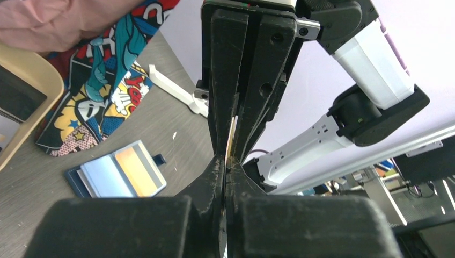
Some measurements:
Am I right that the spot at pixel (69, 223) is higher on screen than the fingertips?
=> no
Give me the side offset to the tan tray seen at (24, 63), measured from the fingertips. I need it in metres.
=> left by 0.261 m
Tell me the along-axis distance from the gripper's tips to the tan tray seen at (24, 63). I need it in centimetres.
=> 17.6 cm
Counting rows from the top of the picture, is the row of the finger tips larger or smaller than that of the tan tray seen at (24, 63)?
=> larger
